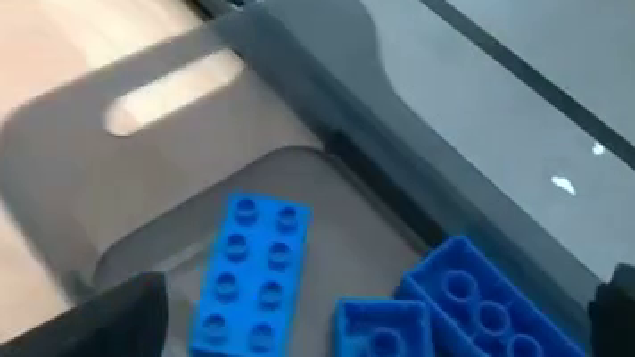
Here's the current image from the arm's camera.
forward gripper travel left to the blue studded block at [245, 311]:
3 inches
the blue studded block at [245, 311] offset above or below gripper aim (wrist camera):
2 inches down
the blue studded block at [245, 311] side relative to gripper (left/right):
Left
